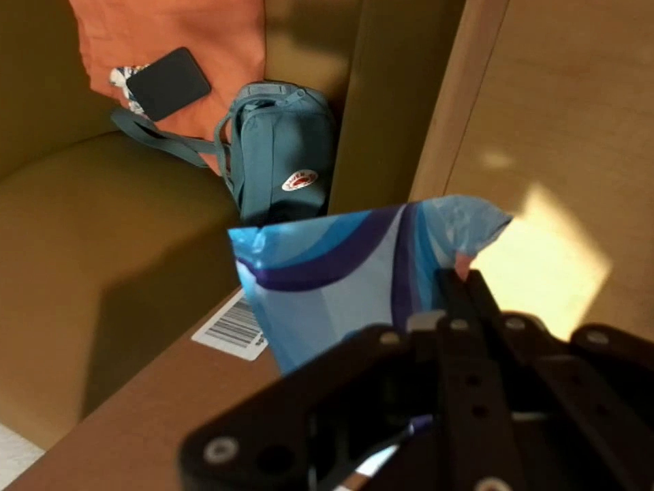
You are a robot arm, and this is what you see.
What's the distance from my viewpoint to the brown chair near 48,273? 0.684 metres.
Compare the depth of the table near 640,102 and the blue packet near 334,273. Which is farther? The table.
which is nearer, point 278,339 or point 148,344 Point 278,339.
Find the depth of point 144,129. 0.872 metres.
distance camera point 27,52 0.731 metres.
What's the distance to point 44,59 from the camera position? 0.757 metres.
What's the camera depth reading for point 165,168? 0.841 metres.
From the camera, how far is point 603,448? 0.075 metres.
